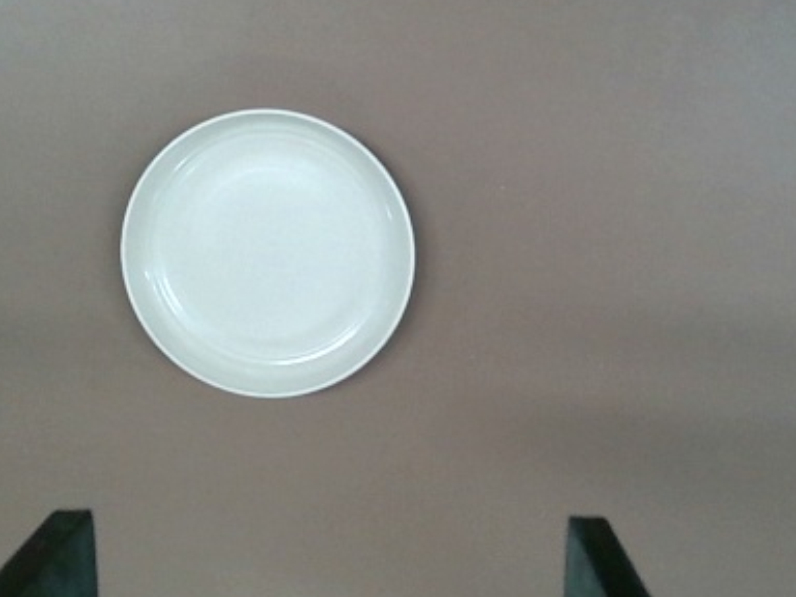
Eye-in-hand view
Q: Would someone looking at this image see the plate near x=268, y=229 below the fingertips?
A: No.
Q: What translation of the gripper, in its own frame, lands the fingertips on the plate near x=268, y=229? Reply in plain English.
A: 70 millimeters left, 23 millimeters up and 398 millimeters forward to get there.
